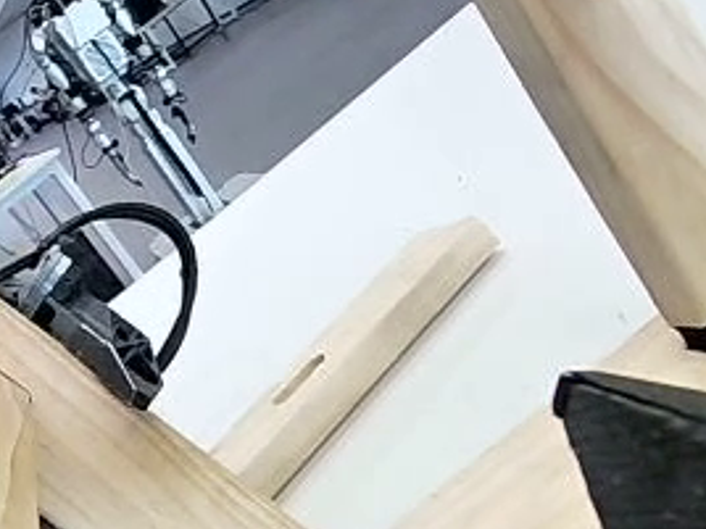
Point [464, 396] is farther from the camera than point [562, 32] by 87 millimetres.
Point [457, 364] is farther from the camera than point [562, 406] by 229 millimetres.
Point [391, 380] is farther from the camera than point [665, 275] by 108 millimetres.
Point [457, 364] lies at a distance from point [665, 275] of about 108 millimetres.
